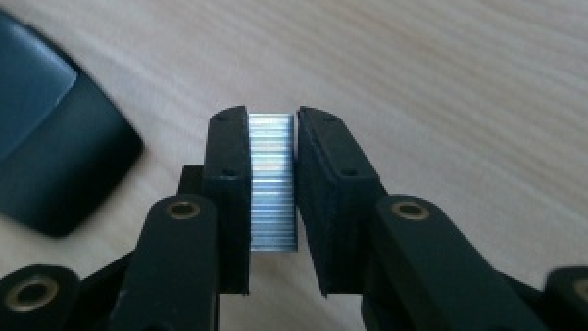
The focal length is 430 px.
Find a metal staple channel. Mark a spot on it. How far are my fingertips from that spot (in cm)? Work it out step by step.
Where the fingertips would meet: pixel (270, 139), depth ~ 11.2 cm
Metal staple channel: pixel (269, 126), depth ~ 10.5 cm
Ahead = object depth - fingertip depth = 10.5 - 11.2 = -0.7 cm
Right of the fingertips ~ -0.1 cm
Down from the fingertips ~ -0.4 cm
Distance = sqrt(ahead**2 + right**2 + down**2) = sqrt((-0.7)**2 + (-0.1)**2 + (-0.4)**2) = 0.8 cm
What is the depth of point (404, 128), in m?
0.137
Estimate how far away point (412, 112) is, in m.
0.139
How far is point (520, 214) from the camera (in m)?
0.127
